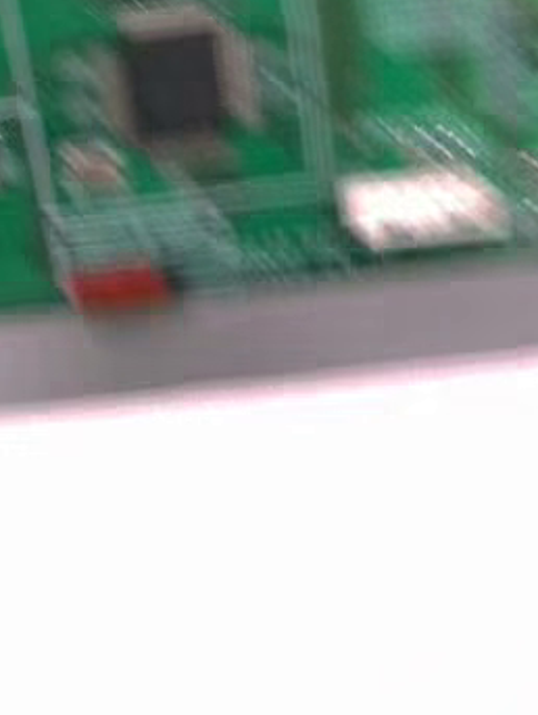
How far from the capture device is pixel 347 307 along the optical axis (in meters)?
0.079

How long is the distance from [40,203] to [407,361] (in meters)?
0.038

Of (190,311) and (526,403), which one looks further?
(526,403)

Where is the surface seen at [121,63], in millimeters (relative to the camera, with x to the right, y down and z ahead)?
(-13, -26, 72)

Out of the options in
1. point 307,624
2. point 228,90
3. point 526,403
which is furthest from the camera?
point 307,624

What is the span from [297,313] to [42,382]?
0.089 feet

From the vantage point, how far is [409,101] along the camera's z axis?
71 millimetres

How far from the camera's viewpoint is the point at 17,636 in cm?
27.9

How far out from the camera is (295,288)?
7.9 cm

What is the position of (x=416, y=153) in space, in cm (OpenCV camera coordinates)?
(1.3, -1.9, 7.2)

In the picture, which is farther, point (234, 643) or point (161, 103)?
point (234, 643)

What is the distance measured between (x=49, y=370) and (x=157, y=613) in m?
0.201

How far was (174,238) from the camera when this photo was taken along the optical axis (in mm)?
78

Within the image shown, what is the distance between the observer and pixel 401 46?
6.9cm

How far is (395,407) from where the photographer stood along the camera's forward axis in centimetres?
23.8

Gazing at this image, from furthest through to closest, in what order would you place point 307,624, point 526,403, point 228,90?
point 307,624 > point 526,403 > point 228,90

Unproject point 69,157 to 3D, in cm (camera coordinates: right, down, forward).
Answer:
(-1.8, -1.9, 7.6)

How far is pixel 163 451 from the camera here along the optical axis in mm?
251

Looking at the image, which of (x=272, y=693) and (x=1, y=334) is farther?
(x=272, y=693)

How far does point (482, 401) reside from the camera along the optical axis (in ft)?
0.765

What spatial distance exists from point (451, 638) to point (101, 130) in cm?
22.7

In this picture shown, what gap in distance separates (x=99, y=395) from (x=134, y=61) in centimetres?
3.3
